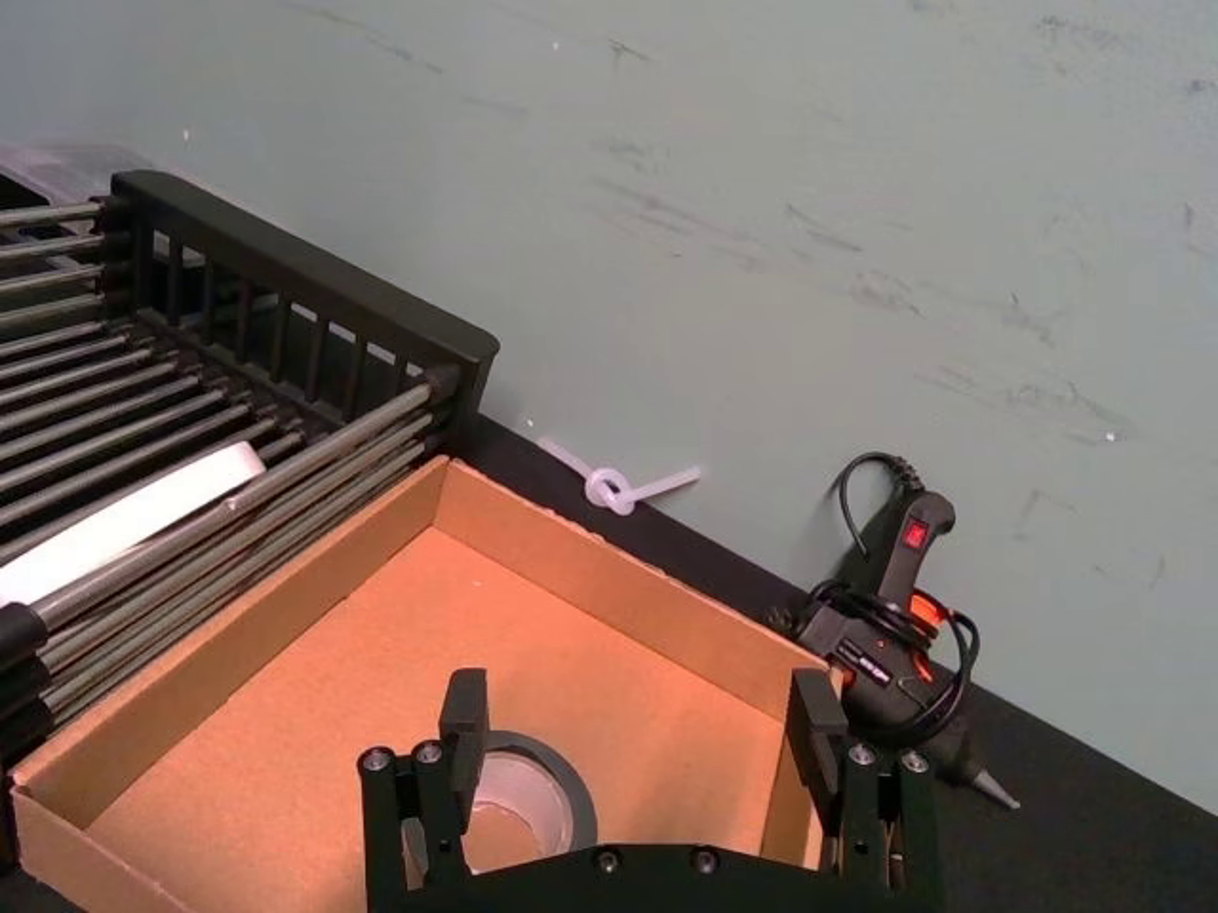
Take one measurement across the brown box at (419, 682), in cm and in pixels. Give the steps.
True size ≈ 24.7 cm
Opposite edges: (80, 718), (789, 643)
Size in pixels = √((789 - 80)² + (718 - 643)²) = 713 px
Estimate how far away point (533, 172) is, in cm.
39.2
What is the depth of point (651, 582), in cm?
32.8
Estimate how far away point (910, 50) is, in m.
0.304
